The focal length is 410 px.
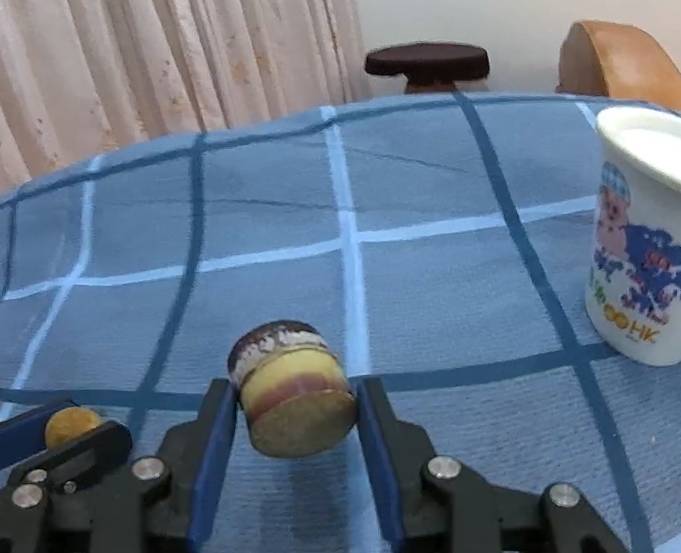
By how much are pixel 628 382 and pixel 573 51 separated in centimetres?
153.2

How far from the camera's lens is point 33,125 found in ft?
2.81

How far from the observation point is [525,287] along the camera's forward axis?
0.21 metres

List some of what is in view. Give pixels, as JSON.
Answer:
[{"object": "white mug", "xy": [671, 245]}]

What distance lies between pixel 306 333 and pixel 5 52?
48.44 inches

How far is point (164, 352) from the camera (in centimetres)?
20.4

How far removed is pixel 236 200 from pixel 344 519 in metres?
0.22

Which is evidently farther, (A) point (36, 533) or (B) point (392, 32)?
(B) point (392, 32)

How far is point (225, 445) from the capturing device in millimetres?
93

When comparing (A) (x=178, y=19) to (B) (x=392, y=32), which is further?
(B) (x=392, y=32)

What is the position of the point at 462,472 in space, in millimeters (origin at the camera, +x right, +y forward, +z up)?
(26, 75, -40)

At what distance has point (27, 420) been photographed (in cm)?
12.4

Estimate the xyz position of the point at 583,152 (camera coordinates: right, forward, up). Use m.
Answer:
(0.179, 0.252, 0.090)

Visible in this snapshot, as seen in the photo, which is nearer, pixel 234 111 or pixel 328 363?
pixel 328 363

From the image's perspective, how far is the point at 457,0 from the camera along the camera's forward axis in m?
1.85

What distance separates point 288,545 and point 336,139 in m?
0.25

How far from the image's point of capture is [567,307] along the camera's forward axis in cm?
19.3

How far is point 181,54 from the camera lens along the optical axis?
121.0cm
